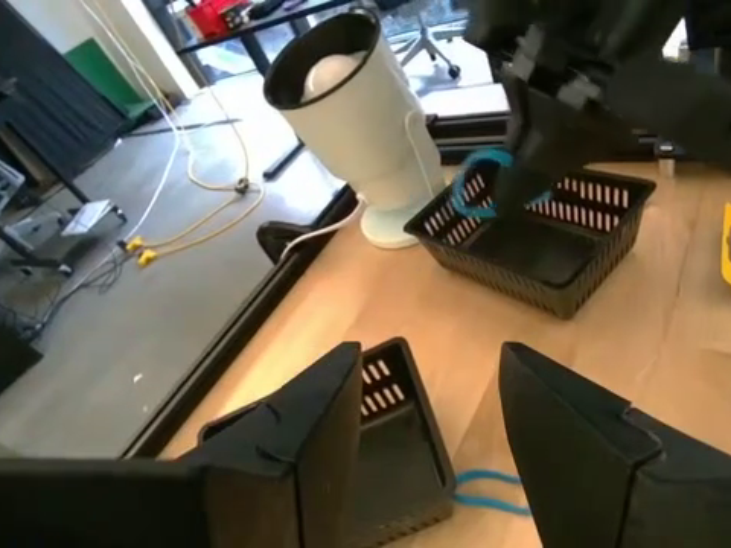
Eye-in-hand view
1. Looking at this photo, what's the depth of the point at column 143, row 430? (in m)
0.419
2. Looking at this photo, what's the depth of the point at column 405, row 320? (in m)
0.409
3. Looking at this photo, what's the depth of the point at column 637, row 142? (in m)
0.418
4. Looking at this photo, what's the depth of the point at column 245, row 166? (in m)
3.094
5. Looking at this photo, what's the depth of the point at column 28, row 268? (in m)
3.341
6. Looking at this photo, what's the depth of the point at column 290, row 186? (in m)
2.652
